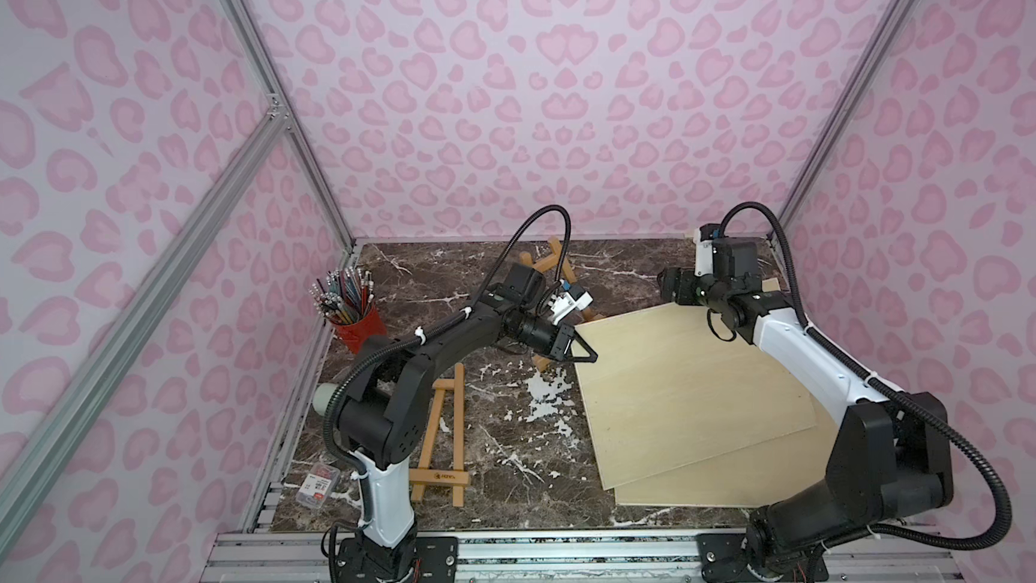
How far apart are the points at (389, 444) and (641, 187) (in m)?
0.891
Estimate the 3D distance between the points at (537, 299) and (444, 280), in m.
0.451
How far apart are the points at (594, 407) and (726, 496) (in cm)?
28.3
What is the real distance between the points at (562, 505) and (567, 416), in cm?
16.6
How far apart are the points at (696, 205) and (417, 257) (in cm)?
75.6
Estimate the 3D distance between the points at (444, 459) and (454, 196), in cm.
63.9
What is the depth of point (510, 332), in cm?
71.7
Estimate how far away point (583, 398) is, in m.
0.824
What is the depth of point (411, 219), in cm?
122.6
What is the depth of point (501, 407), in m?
0.931
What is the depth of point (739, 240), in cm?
70.6
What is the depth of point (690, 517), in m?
0.797
